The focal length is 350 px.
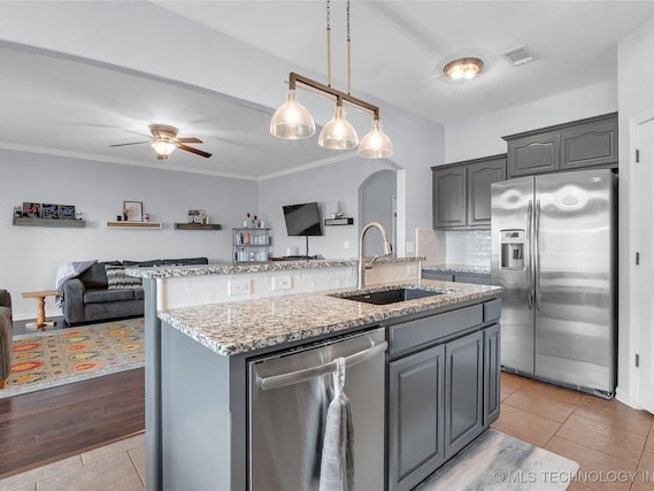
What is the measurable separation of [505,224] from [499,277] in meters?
0.50

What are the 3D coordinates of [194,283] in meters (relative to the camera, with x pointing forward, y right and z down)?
(1.63, -0.61, 0.18)

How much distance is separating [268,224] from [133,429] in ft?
18.7

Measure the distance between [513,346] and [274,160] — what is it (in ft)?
15.9

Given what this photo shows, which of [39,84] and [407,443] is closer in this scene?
[407,443]

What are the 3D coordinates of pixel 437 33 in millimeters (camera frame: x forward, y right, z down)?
(2558, 822, -1570)

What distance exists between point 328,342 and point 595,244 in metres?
2.54

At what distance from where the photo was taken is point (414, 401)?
1.63 meters

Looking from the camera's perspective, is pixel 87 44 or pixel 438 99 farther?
pixel 438 99

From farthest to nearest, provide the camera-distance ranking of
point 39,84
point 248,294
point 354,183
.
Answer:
point 354,183 → point 39,84 → point 248,294

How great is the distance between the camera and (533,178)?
301 centimetres

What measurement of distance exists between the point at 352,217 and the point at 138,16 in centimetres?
411

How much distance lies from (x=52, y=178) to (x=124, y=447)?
5332mm

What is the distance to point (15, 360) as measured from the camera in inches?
143

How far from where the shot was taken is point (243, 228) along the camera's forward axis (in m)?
7.75

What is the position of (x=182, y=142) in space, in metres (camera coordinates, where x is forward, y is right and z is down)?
(4.53, -1.86, -1.33)

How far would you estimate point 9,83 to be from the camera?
3302 millimetres

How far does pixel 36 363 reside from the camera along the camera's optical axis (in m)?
3.55

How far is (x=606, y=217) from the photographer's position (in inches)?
103

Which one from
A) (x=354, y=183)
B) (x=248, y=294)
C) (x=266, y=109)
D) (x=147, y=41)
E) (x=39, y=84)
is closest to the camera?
(x=248, y=294)

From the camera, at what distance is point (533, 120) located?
148 inches

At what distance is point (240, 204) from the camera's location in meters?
7.79

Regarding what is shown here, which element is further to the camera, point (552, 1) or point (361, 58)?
point (361, 58)
